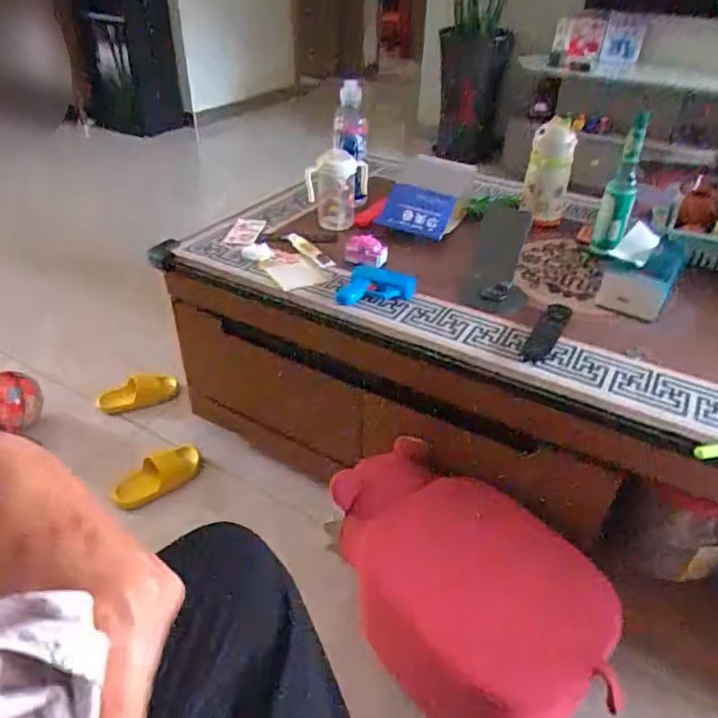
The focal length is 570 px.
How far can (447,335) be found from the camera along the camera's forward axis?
806 mm

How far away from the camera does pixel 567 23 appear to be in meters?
2.402

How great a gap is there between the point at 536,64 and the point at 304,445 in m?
2.077

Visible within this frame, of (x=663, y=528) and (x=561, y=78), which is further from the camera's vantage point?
(x=561, y=78)

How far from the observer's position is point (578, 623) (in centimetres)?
69.8

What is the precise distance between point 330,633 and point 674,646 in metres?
0.486

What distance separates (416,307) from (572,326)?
244 mm

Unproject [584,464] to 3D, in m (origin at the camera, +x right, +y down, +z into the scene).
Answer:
(0.297, 0.139, 0.746)

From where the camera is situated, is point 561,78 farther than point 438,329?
Yes

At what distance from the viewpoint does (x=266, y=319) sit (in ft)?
2.990

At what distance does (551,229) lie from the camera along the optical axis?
42.78 inches

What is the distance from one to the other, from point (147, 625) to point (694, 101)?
261.6 centimetres

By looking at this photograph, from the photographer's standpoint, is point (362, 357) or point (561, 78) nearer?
point (362, 357)

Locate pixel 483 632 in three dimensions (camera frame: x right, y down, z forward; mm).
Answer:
(160, 351, 728)

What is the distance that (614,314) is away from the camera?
860 mm

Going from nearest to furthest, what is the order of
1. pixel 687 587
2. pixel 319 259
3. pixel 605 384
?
pixel 605 384 → pixel 687 587 → pixel 319 259

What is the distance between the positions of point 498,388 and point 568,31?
2.366 metres

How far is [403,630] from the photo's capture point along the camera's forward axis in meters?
0.769

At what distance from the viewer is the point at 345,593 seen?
81.5 cm

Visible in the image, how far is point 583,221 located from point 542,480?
565mm

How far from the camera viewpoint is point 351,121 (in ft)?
3.806

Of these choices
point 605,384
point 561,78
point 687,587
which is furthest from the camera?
point 561,78

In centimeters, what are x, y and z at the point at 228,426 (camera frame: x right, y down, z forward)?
(-25.6, 13.2, 111.0)
